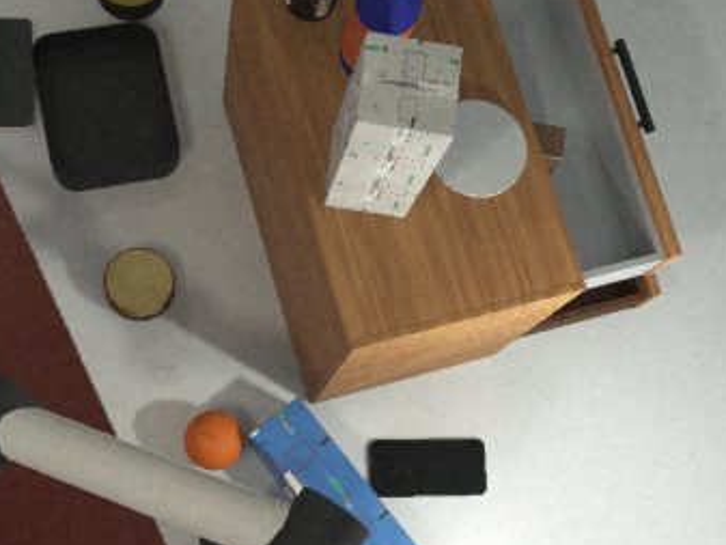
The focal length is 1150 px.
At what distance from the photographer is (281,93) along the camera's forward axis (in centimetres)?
112.0

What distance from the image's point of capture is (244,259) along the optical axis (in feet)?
4.680

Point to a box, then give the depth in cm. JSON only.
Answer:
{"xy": [332, 474], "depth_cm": 130.6}

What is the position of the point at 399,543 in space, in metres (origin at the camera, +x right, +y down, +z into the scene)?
(0.042, 0.309, 1.297)

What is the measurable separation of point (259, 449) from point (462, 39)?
19.90 inches

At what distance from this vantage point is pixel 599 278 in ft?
3.825

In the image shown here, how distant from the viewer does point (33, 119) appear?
1.424m

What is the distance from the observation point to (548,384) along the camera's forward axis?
1.445 meters

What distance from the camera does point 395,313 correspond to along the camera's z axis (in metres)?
1.080

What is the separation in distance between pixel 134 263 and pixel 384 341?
42.1cm

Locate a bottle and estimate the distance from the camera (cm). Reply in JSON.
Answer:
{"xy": [382, 5], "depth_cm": 100.8}

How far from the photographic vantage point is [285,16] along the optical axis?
114.2cm

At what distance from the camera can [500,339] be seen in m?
1.307

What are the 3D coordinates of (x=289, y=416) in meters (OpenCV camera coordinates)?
(-0.084, 0.166, 1.315)
